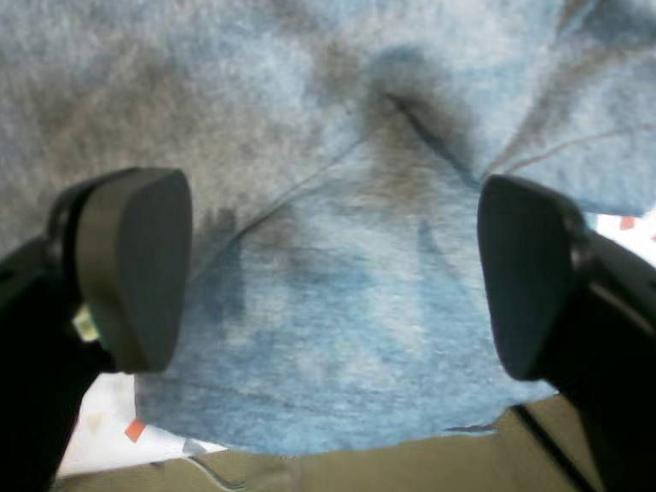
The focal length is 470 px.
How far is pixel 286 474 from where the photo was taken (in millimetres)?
1107

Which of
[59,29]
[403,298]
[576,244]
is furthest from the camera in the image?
[403,298]

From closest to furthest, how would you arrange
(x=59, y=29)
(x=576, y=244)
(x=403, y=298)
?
(x=576, y=244), (x=59, y=29), (x=403, y=298)

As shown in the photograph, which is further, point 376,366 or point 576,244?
point 376,366

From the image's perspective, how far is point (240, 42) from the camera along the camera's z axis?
17.8cm

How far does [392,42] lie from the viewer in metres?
0.18

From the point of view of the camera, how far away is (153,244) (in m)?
0.09

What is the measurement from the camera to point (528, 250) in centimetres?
8.4

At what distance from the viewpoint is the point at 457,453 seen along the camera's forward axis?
116.7 centimetres

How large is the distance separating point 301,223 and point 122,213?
0.13 metres

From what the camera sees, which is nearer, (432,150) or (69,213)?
(69,213)

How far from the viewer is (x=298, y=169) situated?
0.19 metres

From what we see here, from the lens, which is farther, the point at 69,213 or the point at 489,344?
the point at 489,344

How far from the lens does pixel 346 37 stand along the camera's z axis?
182 millimetres

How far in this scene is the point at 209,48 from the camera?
176mm

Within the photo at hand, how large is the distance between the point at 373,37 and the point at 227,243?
100mm

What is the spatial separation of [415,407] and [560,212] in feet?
0.54

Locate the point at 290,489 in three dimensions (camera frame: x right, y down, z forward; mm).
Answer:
(-90, 586, 1117)

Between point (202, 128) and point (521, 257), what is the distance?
0.14m

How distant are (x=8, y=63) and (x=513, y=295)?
0.19 metres

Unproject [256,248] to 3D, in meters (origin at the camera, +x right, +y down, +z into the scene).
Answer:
(-0.030, 0.001, 0.197)

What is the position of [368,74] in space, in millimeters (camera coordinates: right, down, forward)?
(16, -68, 186)

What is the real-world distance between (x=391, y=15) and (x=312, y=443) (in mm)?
183
